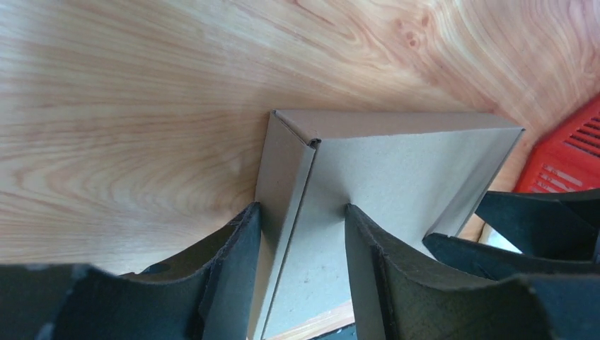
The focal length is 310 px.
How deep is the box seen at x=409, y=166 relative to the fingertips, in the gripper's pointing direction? Roughly 0.9 in.
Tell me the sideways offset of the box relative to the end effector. 2.2 in right.
